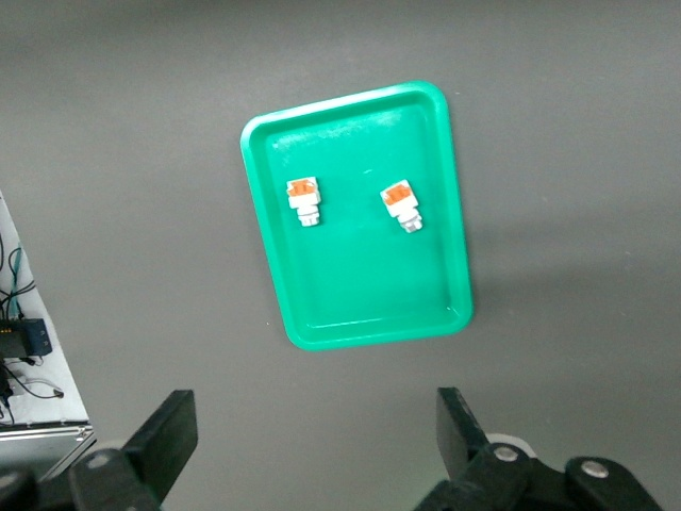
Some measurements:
How far from the camera would you say the spot at [388, 202] is? (in metres)
0.532
Judging from the image, how far is the spot at [388, 202] from the spot at [83, 94]? (in metres)
0.452
Could you work out the distance between the spot at [122, 306] and the spot at [659, 257]? (in metres)
0.778
The spot at [365, 316] is how far from the spot at [612, 187]? (in metres)
0.365
Camera-to-spot at [659, 257] range? (in metres)
0.534
